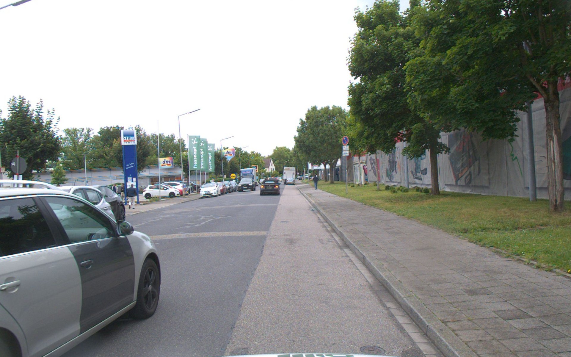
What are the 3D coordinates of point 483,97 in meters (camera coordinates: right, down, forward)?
(5.81, -2.24, 14.47)

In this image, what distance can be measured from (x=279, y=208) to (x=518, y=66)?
12.4 metres

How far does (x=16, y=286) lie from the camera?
302 centimetres

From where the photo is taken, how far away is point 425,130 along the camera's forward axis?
18912 mm

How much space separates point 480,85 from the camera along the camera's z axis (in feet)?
41.5

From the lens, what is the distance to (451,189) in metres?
26.0

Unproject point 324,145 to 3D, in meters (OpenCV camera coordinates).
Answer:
(5.34, -4.56, 74.99)

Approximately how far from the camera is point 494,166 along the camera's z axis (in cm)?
2056

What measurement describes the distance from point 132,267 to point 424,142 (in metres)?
16.9

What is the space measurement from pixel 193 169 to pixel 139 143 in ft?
42.9

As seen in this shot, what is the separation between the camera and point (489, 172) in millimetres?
20995

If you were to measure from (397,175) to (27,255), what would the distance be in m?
37.1

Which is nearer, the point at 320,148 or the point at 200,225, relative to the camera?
the point at 200,225

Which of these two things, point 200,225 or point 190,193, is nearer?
point 200,225

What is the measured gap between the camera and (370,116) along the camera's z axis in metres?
23.8

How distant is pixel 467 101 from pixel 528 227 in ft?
13.2

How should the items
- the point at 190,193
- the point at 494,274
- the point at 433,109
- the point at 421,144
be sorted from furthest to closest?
the point at 190,193 → the point at 421,144 → the point at 433,109 → the point at 494,274

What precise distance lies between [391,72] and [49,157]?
19623mm

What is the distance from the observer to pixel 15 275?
2993 millimetres

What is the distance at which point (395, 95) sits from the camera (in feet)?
66.3

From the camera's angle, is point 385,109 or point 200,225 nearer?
point 200,225

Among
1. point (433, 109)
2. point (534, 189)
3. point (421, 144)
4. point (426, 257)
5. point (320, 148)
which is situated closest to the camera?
point (426, 257)

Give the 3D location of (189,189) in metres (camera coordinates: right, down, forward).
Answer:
(-11.97, 1.64, 57.31)
